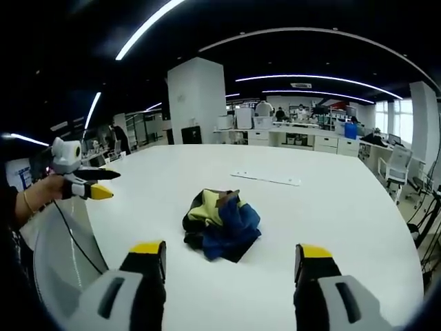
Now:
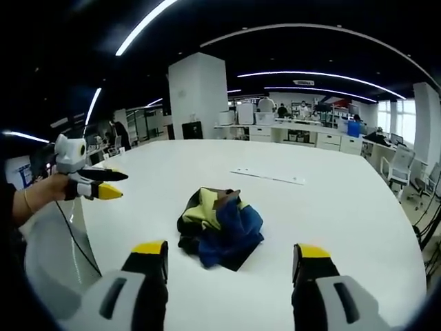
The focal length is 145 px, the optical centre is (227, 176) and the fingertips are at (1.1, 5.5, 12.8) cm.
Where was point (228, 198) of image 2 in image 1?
[228, 197]
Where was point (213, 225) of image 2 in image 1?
[215, 222]
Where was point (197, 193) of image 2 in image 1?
[200, 194]
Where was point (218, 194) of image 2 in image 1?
[219, 194]
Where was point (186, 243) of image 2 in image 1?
[191, 238]
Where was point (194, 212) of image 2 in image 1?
[198, 211]
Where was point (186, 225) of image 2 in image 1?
[191, 223]
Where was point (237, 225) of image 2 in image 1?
[236, 220]
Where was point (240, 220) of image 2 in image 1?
[239, 217]
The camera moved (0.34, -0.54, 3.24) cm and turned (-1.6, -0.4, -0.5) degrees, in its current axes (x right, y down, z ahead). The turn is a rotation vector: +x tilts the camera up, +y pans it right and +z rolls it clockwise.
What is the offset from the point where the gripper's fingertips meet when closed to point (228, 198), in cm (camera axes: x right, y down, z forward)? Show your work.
In image 1: (228, 197)
Lens distortion: small
With the camera's turn undone = (228, 197) rotated by (1.6, 0.4, 0.5) degrees = (229, 193)
Parallax in y = 193 - 198 = -5 px, too small to triangulate
Estimated depth: about 24.5 cm
Right of the camera = (x - centre x) * depth / focal length = (228 - 227) * 24.5 / 145 = 0.2 cm
Down from the camera = (y - centre y) * depth / focal length = (198 - 176) * 24.5 / 145 = 3.7 cm
Offset = (right, down, depth) - fingertips = (0.2, 3.7, 24.5) - (1.1, 5.5, 12.8) = (-0.9, -1.8, 11.7) cm
Is that point where the fingertips would close? no
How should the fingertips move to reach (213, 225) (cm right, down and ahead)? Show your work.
In image 1: (215, 222)
Lens distortion: small
With the camera's turn undone = (215, 222) rotated by (1.6, 0.4, 0.5) degrees = (216, 217)
Parallax in y = 217 - 225 = -8 px, too small to triangulate
Estimated depth: about 26.8 cm
Right of the camera: about -2.8 cm
Down from the camera: about 9.4 cm
Offset = (right, down, depth) - fingertips = (-2.8, 9.4, 26.8) - (1.1, 5.5, 12.8) = (-3.9, 3.9, 14.0) cm
Is that point where the fingertips would close? no
